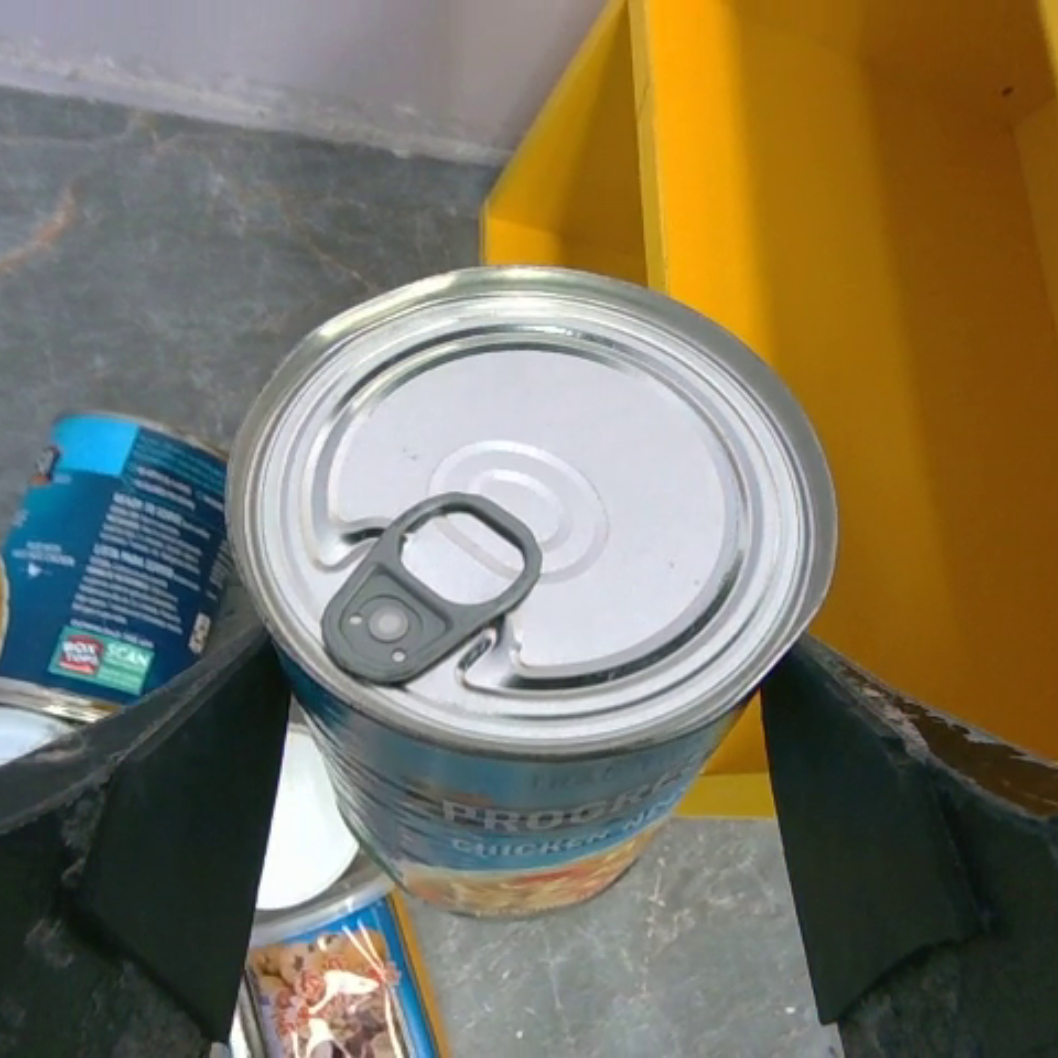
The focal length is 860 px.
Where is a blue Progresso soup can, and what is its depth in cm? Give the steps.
Pixel: (534, 505)
Opposite edges: (264, 392), (727, 726)
Apparent span = √((727 − 264)² + (726 − 392)²) = 571 px
Actual span ≈ 7.1 cm
Distance from the camera = focal length × actual span / apparent span = 860 × 7.1 / 571 = 10.7 cm
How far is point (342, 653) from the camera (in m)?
0.10
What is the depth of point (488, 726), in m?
0.10
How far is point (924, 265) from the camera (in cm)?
37.7
